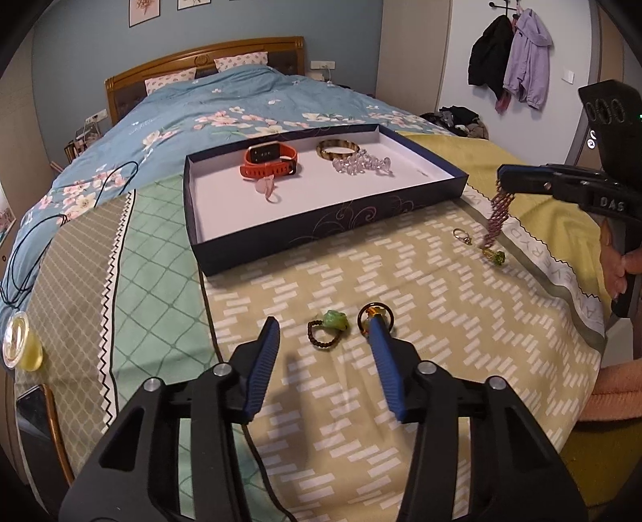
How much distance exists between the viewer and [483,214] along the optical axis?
247mm

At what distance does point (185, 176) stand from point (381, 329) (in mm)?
238

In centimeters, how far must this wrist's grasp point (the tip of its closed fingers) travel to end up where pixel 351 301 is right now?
3.8

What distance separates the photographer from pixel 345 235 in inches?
8.17

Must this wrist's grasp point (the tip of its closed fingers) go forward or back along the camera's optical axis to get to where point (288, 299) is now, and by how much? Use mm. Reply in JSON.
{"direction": "forward", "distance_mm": 30}

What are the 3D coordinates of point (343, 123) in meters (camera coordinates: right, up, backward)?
(0.065, 0.441, -0.720)

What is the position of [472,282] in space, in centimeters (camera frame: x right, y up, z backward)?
(12.2, -1.9, -17.6)

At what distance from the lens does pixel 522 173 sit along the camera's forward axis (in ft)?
0.427

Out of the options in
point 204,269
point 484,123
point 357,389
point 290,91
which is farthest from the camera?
point 484,123

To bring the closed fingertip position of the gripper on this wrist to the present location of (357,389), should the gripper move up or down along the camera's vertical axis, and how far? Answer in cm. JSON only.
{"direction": "down", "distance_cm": 3.7}

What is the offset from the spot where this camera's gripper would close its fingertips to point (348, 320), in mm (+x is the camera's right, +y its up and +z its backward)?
(16, -4, -22)

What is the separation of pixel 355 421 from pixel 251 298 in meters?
0.101

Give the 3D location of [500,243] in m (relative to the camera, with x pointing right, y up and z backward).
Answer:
(0.187, 0.016, -0.212)

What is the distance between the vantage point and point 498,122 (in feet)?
3.957

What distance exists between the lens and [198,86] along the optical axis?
1.285 m

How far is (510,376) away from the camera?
11.8cm

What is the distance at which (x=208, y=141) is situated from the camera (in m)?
0.474

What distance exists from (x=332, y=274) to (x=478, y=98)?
6.447ft

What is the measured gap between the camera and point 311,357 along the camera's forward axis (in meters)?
0.133

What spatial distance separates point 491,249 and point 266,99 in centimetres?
121.0

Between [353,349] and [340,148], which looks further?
[340,148]

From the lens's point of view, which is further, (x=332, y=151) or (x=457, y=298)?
(x=332, y=151)

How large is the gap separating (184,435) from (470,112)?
2025mm

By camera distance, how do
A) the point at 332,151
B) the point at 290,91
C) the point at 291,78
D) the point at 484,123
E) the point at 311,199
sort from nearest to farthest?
the point at 311,199 → the point at 332,151 → the point at 290,91 → the point at 484,123 → the point at 291,78

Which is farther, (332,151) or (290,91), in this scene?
(290,91)

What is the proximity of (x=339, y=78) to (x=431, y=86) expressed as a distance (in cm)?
95.7

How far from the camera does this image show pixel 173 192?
0.828 feet
